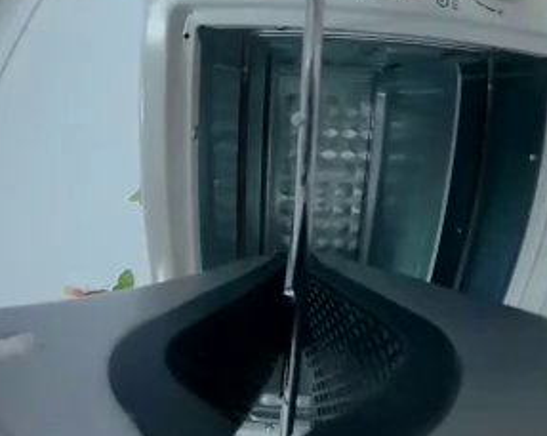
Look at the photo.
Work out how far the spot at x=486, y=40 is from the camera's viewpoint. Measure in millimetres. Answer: I'd say 104 mm.
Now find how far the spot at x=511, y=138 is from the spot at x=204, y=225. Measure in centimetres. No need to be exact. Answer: Around 22 cm, point to point.
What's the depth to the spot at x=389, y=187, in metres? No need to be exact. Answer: 0.34 m or so.
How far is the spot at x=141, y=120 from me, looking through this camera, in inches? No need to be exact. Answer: That's 5 in.
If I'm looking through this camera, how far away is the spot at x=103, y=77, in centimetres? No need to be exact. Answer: Maybe 79 cm.
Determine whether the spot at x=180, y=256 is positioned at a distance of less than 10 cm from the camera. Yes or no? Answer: no
